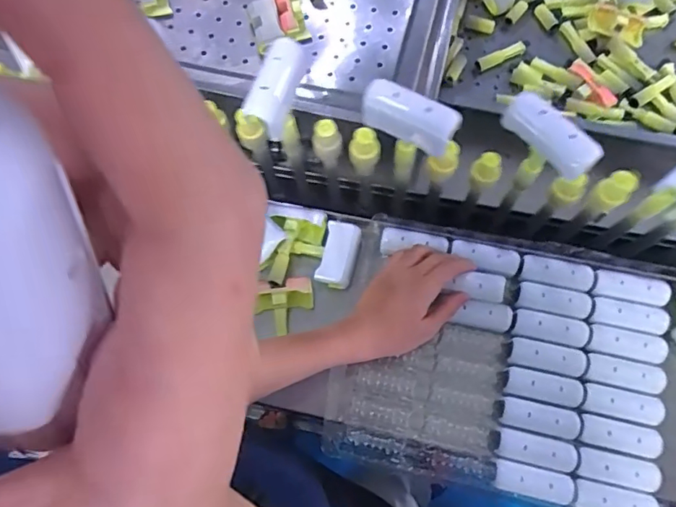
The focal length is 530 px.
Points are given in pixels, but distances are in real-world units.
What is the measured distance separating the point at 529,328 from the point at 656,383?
0.458 ft

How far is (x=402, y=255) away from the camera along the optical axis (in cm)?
58.0

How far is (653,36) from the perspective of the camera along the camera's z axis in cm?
72.3

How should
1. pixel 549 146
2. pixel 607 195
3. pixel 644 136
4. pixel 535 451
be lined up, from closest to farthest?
pixel 549 146 < pixel 607 195 < pixel 535 451 < pixel 644 136

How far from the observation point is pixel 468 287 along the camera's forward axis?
0.565 metres

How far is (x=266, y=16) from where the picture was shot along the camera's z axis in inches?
26.06

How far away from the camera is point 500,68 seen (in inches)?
28.16

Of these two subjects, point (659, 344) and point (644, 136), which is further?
point (644, 136)

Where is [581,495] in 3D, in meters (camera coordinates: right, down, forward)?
(0.244, 0.243, 0.528)

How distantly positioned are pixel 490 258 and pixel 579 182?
15.5 cm

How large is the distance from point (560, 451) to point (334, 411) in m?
0.238

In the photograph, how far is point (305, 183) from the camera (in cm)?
68.0

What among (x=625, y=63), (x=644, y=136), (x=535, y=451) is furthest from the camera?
(x=625, y=63)

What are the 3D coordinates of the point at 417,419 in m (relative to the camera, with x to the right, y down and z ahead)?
(0.086, 0.181, 0.570)

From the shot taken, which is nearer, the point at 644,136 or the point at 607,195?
the point at 607,195

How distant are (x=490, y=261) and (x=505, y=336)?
0.085m

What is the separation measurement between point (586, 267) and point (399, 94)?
12.84 inches

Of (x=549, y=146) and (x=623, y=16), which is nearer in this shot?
(x=549, y=146)

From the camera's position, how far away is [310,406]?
58.6 centimetres

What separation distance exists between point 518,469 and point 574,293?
198 millimetres

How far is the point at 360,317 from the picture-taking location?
0.544 m

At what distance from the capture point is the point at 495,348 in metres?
0.581

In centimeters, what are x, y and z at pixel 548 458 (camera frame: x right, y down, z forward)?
(21.3, 20.8, 53.2)
